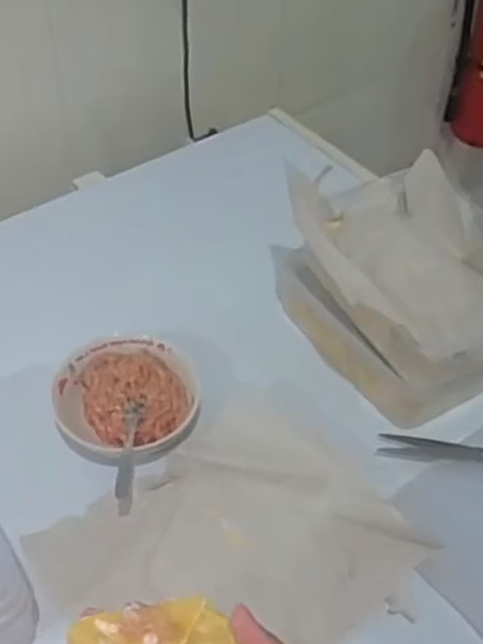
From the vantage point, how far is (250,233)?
3.305ft

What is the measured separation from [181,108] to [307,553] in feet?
2.347

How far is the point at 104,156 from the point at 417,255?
0.530 meters

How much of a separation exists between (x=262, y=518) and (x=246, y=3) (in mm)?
823

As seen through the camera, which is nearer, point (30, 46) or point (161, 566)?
point (161, 566)

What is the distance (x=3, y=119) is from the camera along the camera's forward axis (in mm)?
995

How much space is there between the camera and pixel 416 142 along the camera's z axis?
1598 mm

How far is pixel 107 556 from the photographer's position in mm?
649

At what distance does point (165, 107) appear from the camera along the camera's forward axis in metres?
1.109

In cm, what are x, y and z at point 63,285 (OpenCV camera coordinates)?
(-24.5, -4.8, 100.3)

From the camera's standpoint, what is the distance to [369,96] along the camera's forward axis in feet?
4.344

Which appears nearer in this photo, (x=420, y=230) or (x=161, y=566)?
(x=161, y=566)

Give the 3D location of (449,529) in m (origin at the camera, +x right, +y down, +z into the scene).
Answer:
(0.179, 0.183, 0.644)

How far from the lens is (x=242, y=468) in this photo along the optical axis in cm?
68.9

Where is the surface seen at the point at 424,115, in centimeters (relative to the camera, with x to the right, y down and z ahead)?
(36.2, -40.7, 158.8)

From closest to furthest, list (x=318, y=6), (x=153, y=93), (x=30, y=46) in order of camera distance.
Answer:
(x=30, y=46), (x=153, y=93), (x=318, y=6)

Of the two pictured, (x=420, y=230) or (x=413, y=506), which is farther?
(x=420, y=230)

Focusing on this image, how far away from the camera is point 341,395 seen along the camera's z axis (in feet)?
2.593

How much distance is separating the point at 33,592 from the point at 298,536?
244 mm

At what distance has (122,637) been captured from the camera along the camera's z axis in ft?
1.206

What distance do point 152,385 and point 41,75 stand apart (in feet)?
1.615

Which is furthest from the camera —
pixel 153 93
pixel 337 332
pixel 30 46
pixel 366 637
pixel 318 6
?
pixel 318 6

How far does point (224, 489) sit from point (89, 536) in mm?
134
